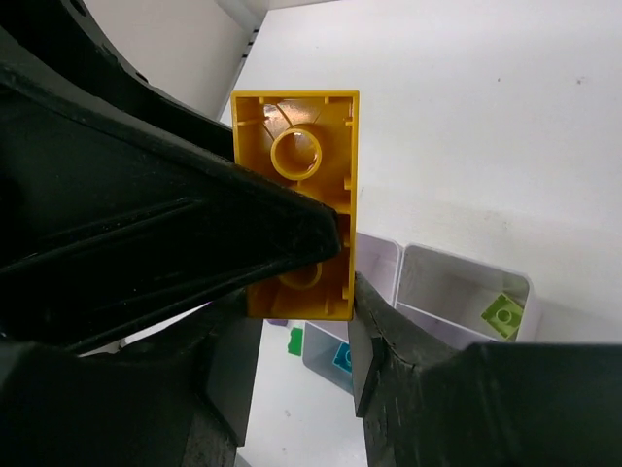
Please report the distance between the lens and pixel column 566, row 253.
About 358 mm

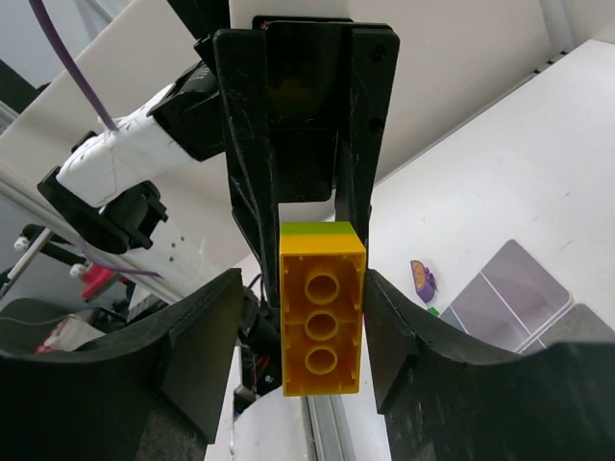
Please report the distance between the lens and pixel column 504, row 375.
About 43 mm

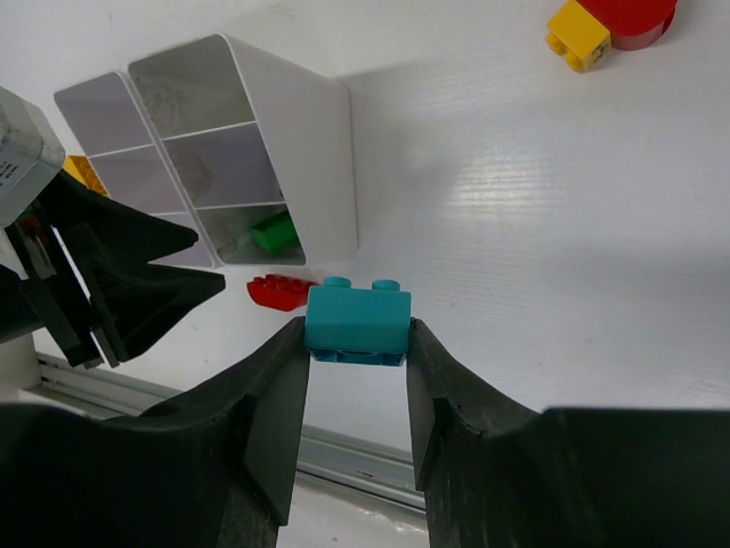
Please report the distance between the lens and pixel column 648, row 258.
About 280 mm

